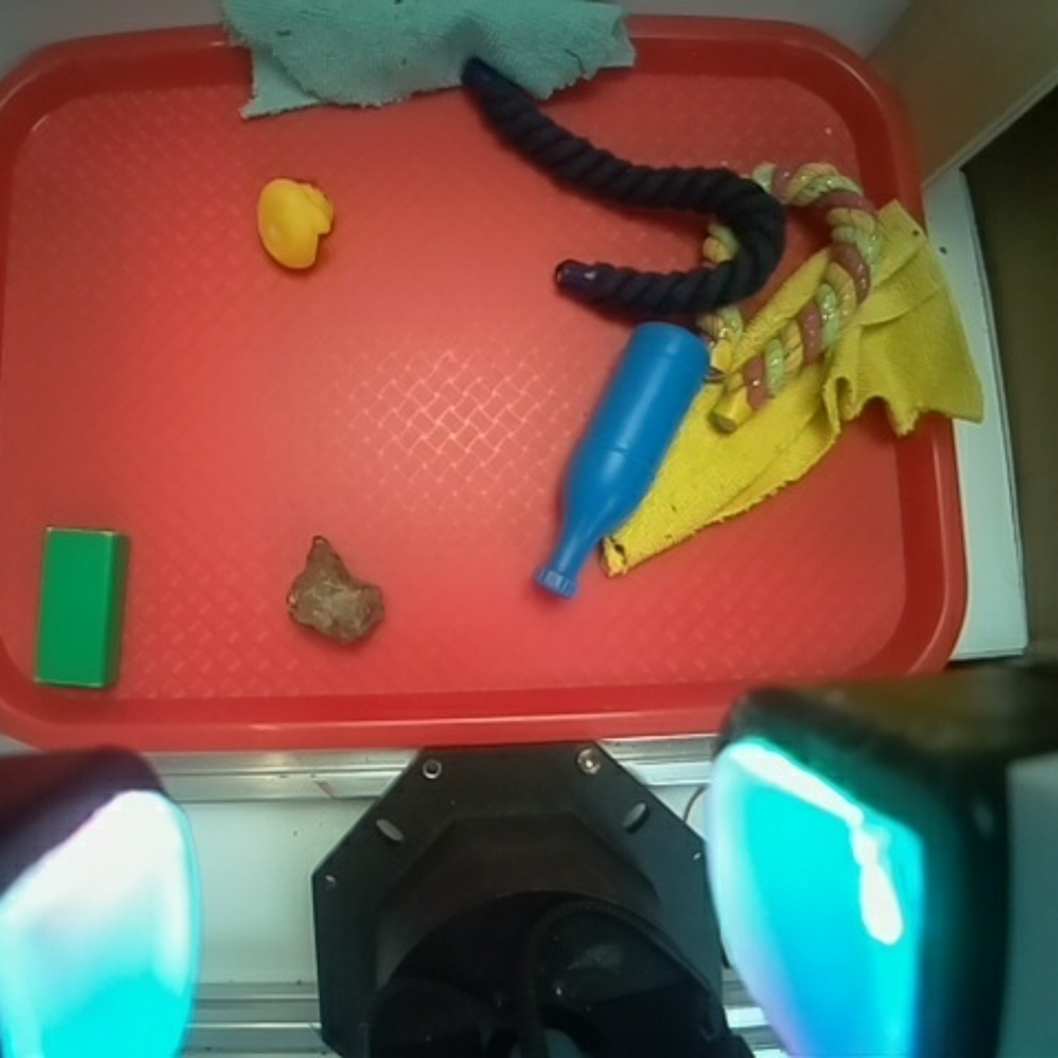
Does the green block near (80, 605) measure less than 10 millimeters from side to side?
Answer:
no
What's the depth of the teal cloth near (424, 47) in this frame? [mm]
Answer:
approximately 284 millimeters
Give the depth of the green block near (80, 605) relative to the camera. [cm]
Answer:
approximately 27.7 centimeters
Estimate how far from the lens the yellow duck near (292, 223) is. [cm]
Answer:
approximately 28.1 centimeters
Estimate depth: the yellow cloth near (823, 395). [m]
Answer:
approximately 0.292 meters
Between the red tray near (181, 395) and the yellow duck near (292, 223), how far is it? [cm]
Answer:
approximately 8.2 centimeters
